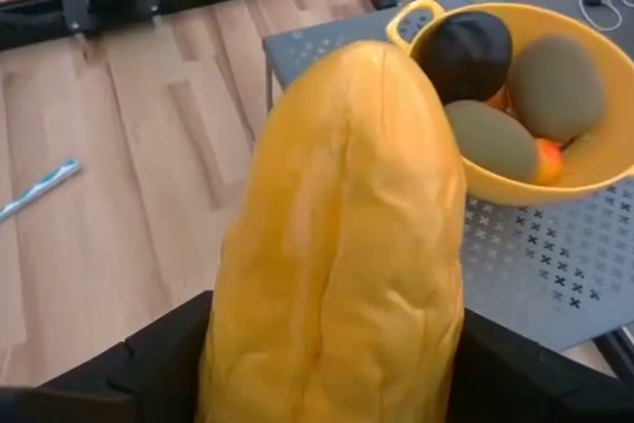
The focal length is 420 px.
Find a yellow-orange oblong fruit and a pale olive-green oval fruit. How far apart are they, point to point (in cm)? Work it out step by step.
Yellow-orange oblong fruit: at (338, 314), depth ≈ 6.7 cm
Pale olive-green oval fruit: at (554, 83), depth ≈ 27.7 cm
Gap in the image plane ≈ 20.6 cm
Depth gap = 27.7 - 6.7 = 21.0 cm
Straight-line distance = √(gap in the image plane² + depth gap²) = √(20.6² + 21.0²) = 29.4 cm
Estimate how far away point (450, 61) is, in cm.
25.9
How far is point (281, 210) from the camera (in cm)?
6.9
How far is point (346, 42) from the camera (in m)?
0.371
